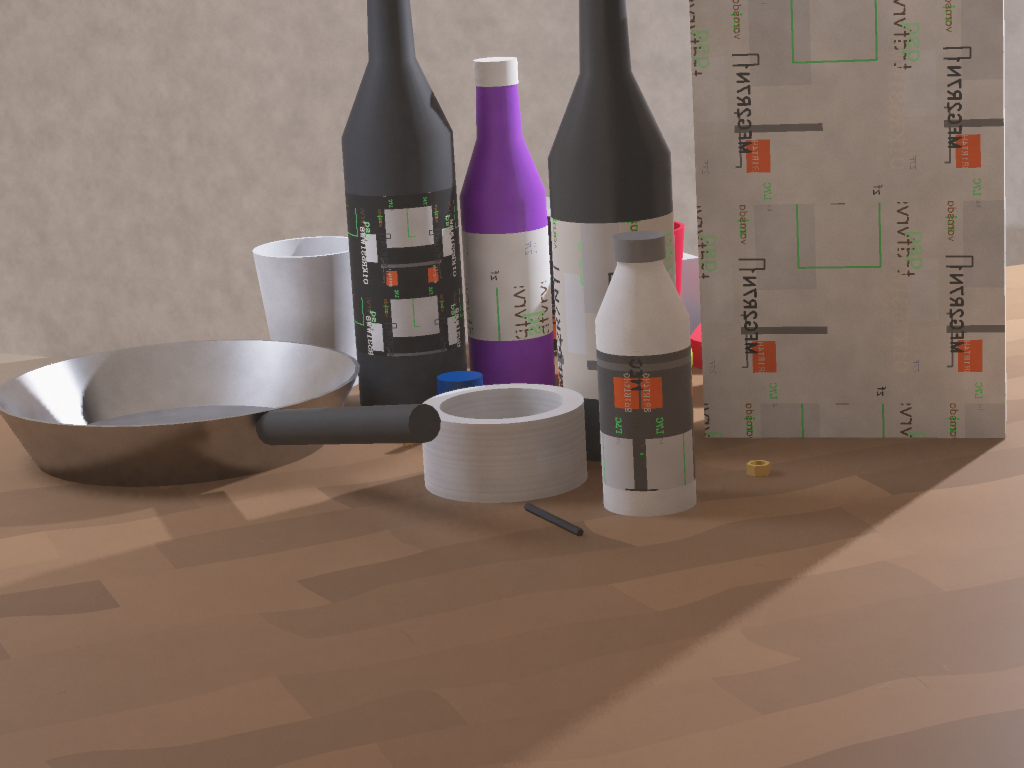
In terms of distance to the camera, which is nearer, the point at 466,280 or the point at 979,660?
the point at 979,660

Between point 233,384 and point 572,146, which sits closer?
point 572,146

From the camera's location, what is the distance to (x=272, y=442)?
1456 mm

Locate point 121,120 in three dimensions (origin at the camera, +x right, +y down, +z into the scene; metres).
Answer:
(-0.955, -0.644, 5.804)

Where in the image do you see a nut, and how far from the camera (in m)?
(758,468), 1.421 m

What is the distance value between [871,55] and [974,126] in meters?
0.075

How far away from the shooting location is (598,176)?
1.430 metres

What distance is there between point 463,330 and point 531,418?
0.836 feet

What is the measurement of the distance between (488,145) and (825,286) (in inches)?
10.94

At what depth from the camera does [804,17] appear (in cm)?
143.8

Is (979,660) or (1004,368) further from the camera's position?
(1004,368)

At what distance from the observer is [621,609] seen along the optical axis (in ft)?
3.939

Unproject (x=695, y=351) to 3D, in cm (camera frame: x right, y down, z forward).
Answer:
(13.2, -2.3, 170.4)

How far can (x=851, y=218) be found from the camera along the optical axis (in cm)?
146.1

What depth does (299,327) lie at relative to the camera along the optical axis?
1.676 m

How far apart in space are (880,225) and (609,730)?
1.698 feet

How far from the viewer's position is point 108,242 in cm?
591.2

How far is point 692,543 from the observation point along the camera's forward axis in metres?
1.301
